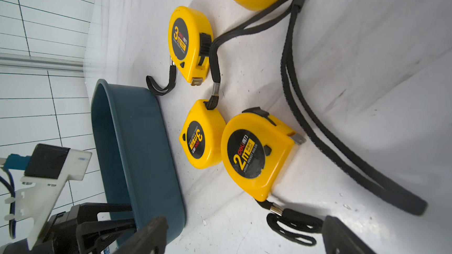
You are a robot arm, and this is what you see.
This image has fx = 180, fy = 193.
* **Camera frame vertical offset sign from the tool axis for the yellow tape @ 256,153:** Up
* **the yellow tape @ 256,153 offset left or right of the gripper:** Right by 0.3 inches
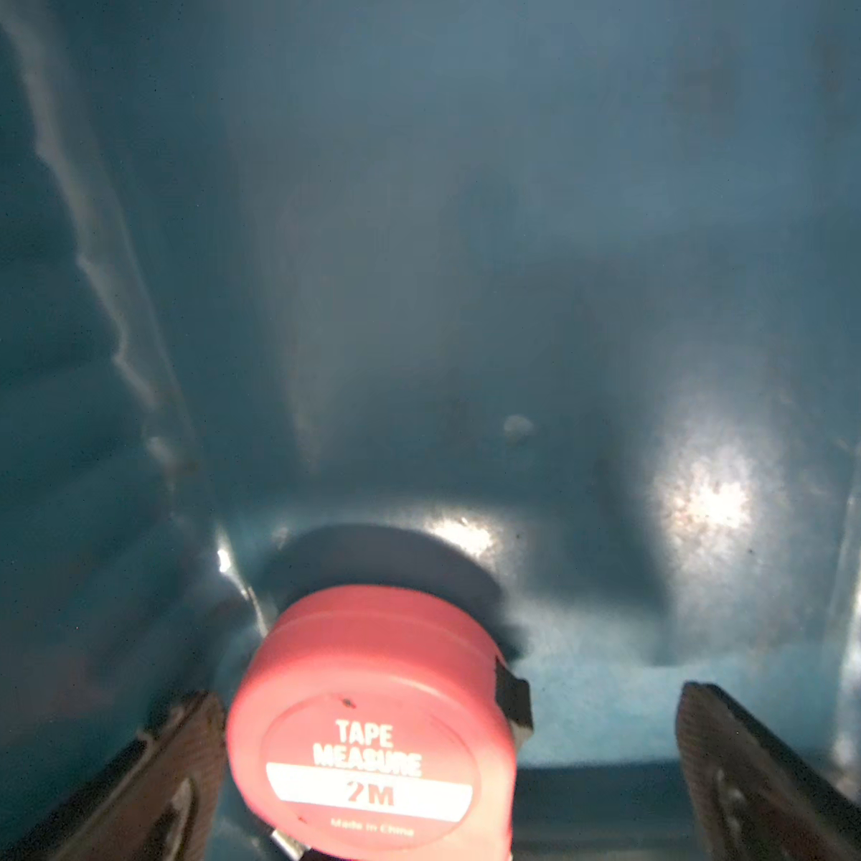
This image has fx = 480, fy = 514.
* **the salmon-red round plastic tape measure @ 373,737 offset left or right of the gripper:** Left by 0.4 inches
